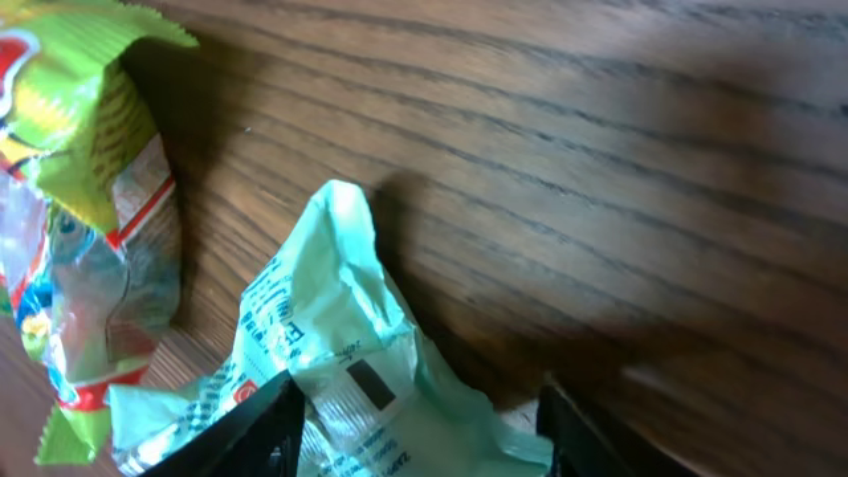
Euclidean distance to the packet at x=89, y=225 from fingertips (centimetres):
10.3
